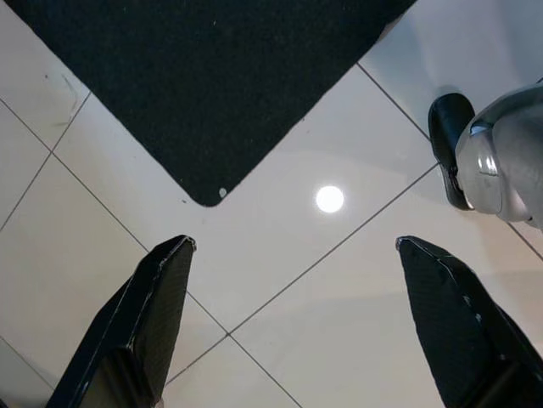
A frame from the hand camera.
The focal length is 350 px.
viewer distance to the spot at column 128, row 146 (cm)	70.7
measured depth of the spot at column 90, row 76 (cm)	68.1
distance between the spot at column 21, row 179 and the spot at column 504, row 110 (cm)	93.8
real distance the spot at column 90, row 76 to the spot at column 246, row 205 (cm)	40.0
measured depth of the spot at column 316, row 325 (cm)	73.9
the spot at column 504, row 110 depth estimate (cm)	24.2
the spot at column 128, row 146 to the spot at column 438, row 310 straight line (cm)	72.1
